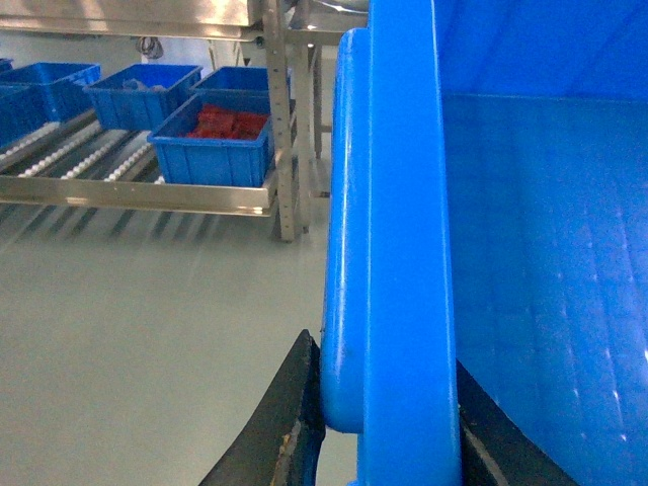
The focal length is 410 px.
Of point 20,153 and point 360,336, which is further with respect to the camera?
point 20,153

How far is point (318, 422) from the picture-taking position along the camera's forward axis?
0.079 meters

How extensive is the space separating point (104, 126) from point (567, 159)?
6.155ft

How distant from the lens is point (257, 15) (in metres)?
1.040

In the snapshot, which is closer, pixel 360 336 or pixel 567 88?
pixel 360 336

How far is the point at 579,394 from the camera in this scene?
0.712 feet

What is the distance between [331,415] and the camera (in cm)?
7.4

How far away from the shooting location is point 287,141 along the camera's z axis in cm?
132.7

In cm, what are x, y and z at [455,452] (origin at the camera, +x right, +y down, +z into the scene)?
(1.9, 3.2, 6.4)

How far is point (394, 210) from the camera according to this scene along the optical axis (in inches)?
2.98

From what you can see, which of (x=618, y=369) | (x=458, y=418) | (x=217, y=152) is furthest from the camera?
(x=217, y=152)

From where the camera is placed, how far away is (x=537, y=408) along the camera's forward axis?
211mm

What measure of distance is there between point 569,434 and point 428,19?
21.5 centimetres

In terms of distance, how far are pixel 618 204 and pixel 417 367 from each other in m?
0.261

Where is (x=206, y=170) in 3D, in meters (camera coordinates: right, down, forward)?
(-0.408, -0.262, 1.306)

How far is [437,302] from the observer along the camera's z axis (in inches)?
2.77

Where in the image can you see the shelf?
[142,193]

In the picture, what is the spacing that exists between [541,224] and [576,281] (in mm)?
39
